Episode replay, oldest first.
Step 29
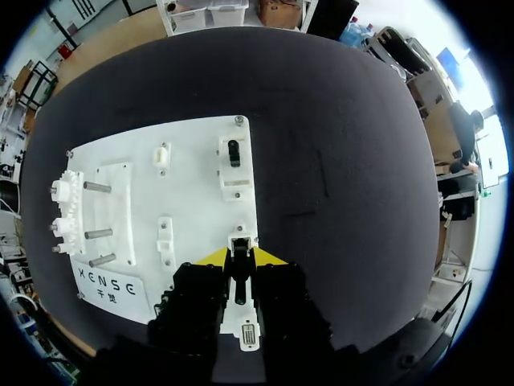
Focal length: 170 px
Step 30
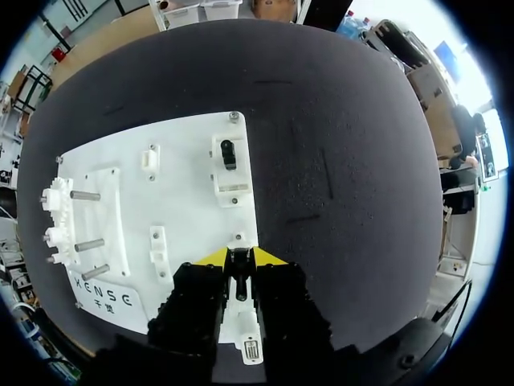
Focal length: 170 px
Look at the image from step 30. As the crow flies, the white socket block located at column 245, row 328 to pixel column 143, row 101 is 25.5 centimetres.
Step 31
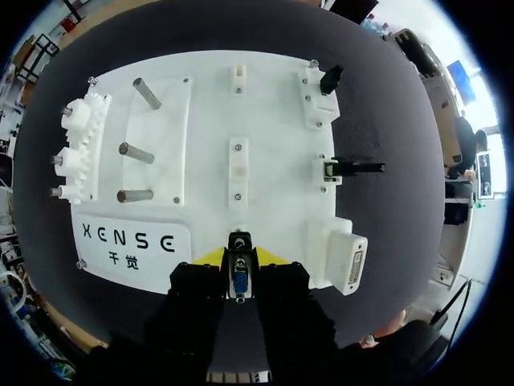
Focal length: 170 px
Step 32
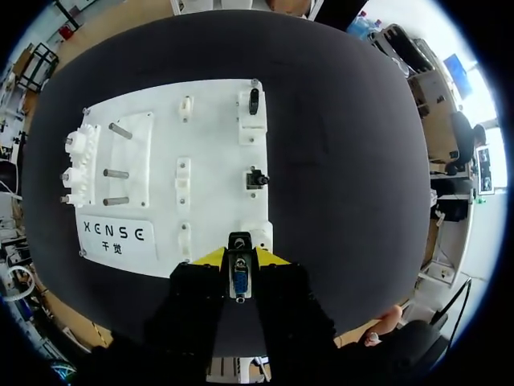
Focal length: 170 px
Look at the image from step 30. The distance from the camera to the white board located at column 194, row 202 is 14.8 centimetres.
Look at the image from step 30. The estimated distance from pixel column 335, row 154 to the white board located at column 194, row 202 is 15.9 centimetres.
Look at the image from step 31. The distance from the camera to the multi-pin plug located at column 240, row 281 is 9.6 centimetres.
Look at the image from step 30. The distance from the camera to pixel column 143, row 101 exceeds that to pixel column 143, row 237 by 2.2 centimetres.
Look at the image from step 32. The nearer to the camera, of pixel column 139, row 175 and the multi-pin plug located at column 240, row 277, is the multi-pin plug located at column 240, row 277.
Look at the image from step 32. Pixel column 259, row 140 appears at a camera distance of 18.8 centimetres.
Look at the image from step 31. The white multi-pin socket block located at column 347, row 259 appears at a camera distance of 9.4 centimetres.
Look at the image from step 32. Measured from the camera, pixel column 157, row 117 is 17.9 centimetres away.
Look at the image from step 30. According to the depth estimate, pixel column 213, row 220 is 14.7 centimetres from the camera.
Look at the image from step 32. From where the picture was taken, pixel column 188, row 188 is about 17.9 centimetres away.
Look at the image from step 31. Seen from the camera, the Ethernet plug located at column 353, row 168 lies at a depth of 10.0 centimetres.
